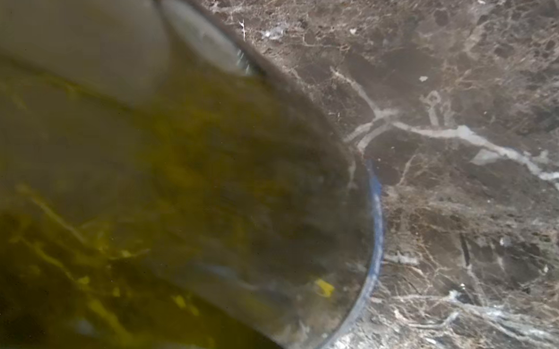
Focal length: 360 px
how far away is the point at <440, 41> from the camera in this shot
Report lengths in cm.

Estimated at 22.8 centimetres.

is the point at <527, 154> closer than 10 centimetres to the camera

nope

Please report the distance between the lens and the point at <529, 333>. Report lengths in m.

Roughly 0.187 metres.

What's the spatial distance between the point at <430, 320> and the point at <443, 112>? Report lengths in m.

Around 0.110 metres, point to point.

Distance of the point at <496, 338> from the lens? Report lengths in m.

0.191 metres.

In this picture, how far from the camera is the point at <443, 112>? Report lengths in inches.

8.7 inches.

